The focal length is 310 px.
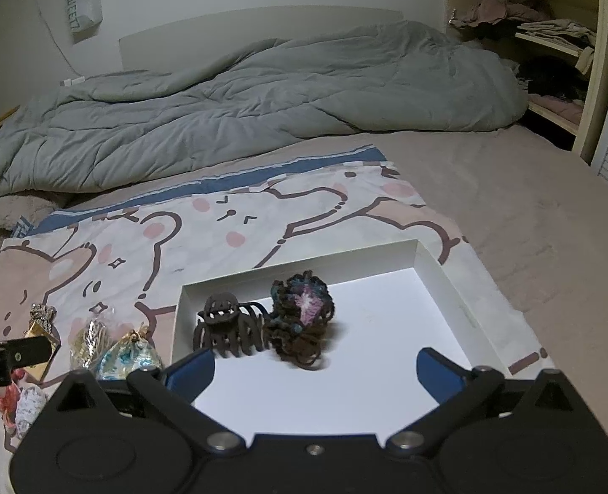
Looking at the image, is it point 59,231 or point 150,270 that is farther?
point 59,231

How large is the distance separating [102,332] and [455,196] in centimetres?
64.2

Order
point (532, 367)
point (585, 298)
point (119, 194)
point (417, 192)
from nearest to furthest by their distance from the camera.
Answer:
point (532, 367)
point (585, 298)
point (417, 192)
point (119, 194)

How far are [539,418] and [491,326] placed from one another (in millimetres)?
317

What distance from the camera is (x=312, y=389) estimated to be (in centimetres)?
29.8

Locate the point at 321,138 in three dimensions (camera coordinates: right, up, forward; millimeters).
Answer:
(44, 292, 806)

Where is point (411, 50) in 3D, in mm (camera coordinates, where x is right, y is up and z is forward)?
(377, 729, 936)

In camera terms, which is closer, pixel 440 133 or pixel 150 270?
pixel 150 270

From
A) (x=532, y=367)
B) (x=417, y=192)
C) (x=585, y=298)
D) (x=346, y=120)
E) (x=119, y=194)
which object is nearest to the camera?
(x=532, y=367)

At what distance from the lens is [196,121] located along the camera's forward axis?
74.4cm

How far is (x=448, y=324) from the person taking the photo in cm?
33.6

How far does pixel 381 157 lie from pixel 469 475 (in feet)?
2.319

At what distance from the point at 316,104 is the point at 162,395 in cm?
81.8

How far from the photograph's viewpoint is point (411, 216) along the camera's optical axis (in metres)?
0.483

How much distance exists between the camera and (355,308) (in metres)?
0.374

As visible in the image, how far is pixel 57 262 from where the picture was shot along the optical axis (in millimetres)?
494

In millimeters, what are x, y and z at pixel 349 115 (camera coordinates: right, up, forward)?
(117, 354, 785)

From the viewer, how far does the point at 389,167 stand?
61.7cm

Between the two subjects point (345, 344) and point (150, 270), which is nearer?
point (345, 344)

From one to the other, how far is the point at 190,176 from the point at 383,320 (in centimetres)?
57.6

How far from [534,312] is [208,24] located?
131.1 cm

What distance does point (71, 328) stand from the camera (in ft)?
1.225

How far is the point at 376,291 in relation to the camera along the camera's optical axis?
0.393 meters
